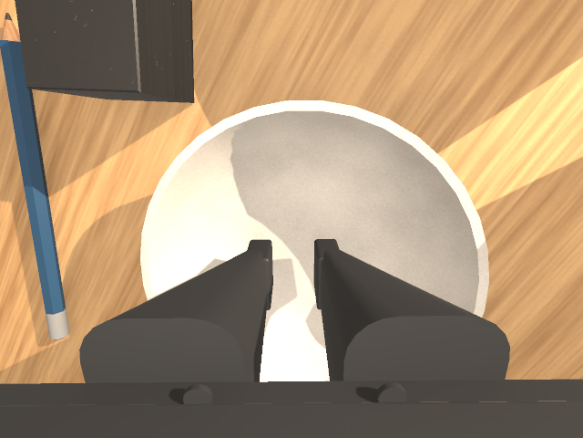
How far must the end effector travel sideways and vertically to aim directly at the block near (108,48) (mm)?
55 mm left, 75 mm up
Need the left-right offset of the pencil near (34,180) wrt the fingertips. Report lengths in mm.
117 mm left
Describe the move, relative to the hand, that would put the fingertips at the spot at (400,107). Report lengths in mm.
41 mm right, 58 mm up, 14 mm forward
